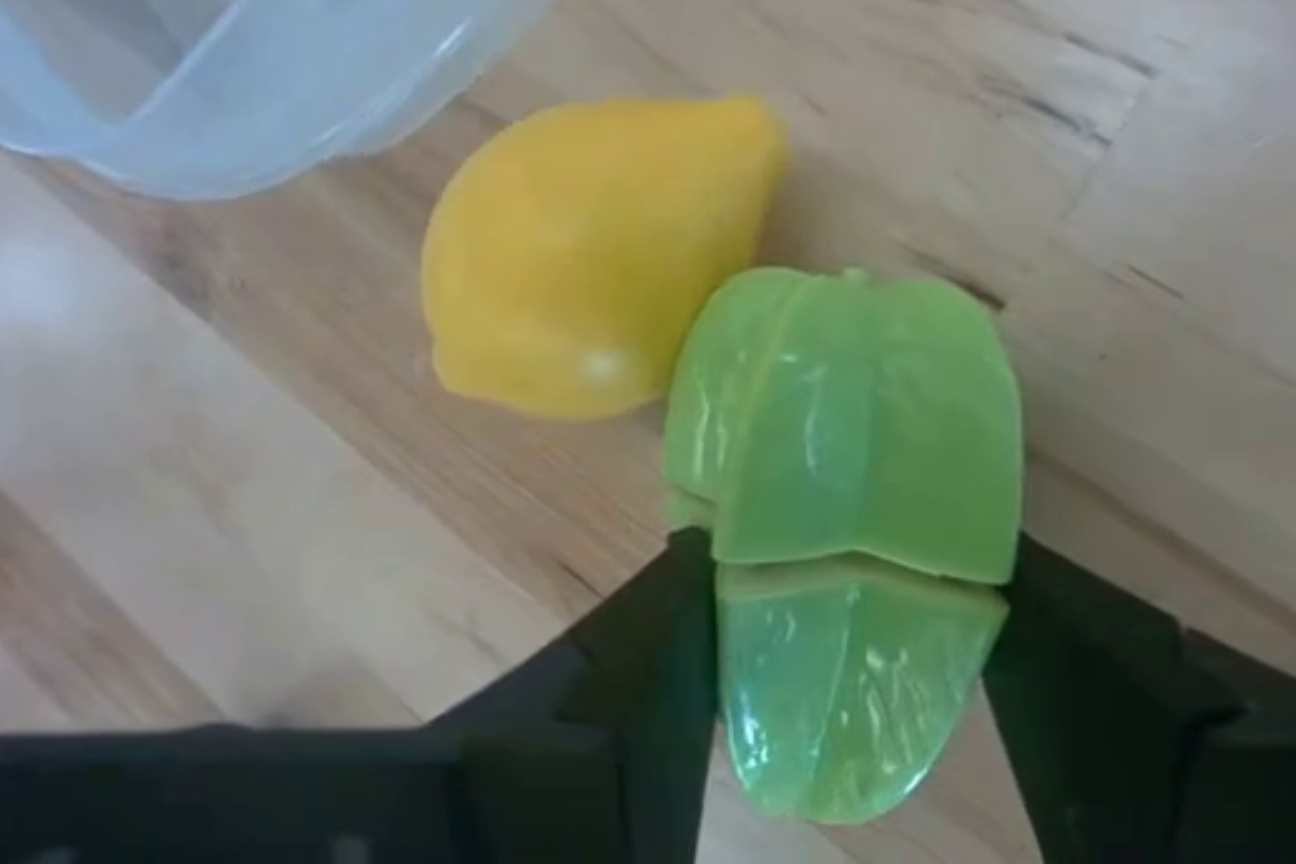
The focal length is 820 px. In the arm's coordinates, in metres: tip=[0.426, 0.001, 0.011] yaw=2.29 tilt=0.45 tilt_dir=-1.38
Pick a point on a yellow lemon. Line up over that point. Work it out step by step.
Yellow lemon: at (594, 249)
Spot straight below the gripper: (849, 554)
Gap right in the picture: about -0.030 m
Gap up in the picture: about 0.040 m
Picture right, in the arm's axes = (cos(yaw), sin(yaw)) = (cos(2.29), sin(2.29)) = (-0.659, 0.752)
Picture up, in the arm's axes = (-sin(yaw), cos(yaw)) = (-0.752, -0.659)
Move = gap right * picture right + gap up * picture up = -0.030 * (-0.659, 0.752) + 0.040 * (-0.752, -0.659) = (-0.010, -0.049) m
Goal = tip + move = (0.426, 0.001) + (-0.010, -0.049) = (0.416, -0.048) m
Distance to move = sqrt((-0.010)^2 + (-0.049)^2) = 0.050 m
Lined up already (within 0.02 m)? 0.050 >= 0.02, so no
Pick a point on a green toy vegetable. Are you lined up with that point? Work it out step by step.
Green toy vegetable: at (842, 498)
Spot straight below the gripper: (849, 554)
Gap right in the picture: about 0.005 m
Gap up in the picture: about 0.012 m
Picture right, in the arm's axes = (cos(yaw), sin(yaw)) = (cos(2.29), sin(2.29)) = (-0.659, 0.752)
Picture up, in the arm's axes = (-sin(yaw), cos(yaw)) = (-0.752, -0.659)
Move = gap right * picture right + gap up * picture up = 0.005 * (-0.659, 0.752) + 0.012 * (-0.752, -0.659) = (-0.012, -0.004) m
Goal = tip + move = (0.426, 0.001) + (-0.012, -0.004) = (0.414, -0.003) m
Distance to move = sqrt((-0.012)^2 + (-0.004)^2) = 0.013 m
Lined up (within 0.02 m)? 0.013 < 0.02, so yes
